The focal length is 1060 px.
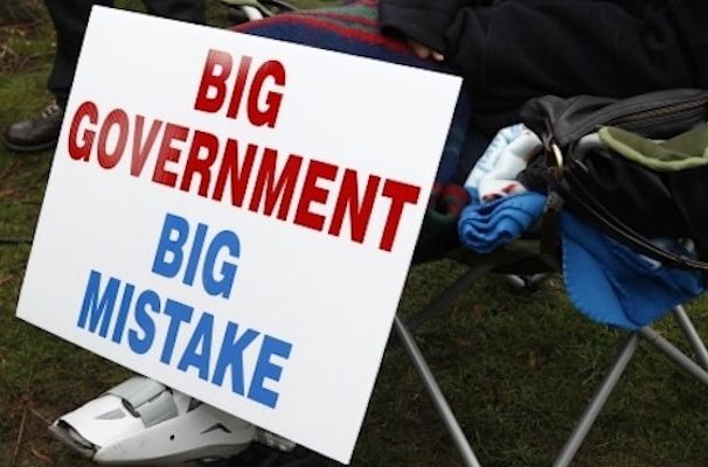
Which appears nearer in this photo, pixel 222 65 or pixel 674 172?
pixel 674 172

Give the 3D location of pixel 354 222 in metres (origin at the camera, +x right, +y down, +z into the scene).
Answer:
(0.00, -0.02, 1.52)

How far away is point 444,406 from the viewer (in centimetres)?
174

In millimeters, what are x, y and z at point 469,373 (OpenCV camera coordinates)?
(270, 327, 2477)

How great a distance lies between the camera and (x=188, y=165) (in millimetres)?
1698

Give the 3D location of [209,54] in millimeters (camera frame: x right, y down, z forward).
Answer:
(-232, -288, 1696)

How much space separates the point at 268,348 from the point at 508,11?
69 centimetres

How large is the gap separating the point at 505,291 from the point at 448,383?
43 centimetres

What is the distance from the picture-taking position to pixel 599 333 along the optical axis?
2617mm

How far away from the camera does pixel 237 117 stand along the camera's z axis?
1.66 metres

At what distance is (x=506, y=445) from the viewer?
7.36ft

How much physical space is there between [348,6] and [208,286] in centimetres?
60

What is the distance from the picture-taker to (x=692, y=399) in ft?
7.93

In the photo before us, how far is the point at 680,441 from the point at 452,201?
1001 millimetres

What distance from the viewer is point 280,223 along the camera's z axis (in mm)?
1591

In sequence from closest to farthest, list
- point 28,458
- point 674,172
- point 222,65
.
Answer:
point 674,172, point 222,65, point 28,458

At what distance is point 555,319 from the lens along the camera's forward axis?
8.77 feet

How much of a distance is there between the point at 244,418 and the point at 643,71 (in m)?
0.84

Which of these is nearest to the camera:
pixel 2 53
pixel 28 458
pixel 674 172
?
pixel 674 172

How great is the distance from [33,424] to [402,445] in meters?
0.78

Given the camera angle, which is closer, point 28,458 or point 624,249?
point 624,249

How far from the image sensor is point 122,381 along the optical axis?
2359mm

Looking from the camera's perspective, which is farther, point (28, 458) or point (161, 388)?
point (28, 458)
